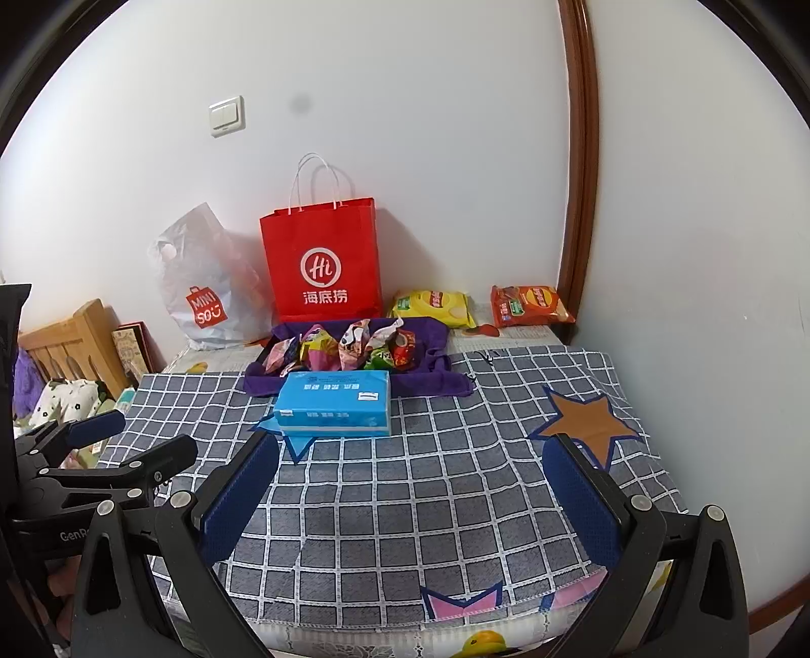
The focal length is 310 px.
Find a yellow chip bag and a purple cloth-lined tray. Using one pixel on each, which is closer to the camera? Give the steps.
Yellow chip bag: pixel (448, 307), depth ≈ 68.0 cm
Purple cloth-lined tray: pixel (431, 375), depth ≈ 47.2 cm
Compare the depths: 47.2 < 68.0
Closer to the camera: purple cloth-lined tray
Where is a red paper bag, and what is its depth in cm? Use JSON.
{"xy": [322, 250], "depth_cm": 57.2}
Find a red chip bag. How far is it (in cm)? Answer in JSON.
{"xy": [516, 304], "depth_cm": 68.6}
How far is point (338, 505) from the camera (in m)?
0.307
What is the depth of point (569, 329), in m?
0.764
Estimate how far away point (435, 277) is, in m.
0.731
